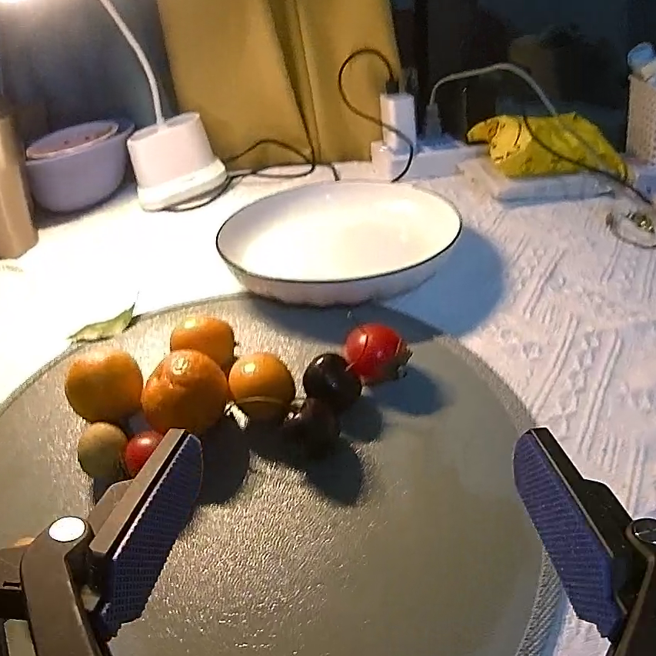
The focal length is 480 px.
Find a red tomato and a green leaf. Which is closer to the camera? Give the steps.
Red tomato: at (374, 350), depth ≈ 23.1 cm
Green leaf: at (103, 327), depth ≈ 29.9 cm
Comparison: 23.1 < 29.9
Closer to the camera: red tomato
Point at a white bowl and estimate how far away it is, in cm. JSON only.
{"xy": [341, 240], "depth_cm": 37.1}
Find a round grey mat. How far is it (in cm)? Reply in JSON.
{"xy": [326, 608], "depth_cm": 14.9}
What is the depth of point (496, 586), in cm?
15.0
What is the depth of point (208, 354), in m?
0.243
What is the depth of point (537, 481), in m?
0.099
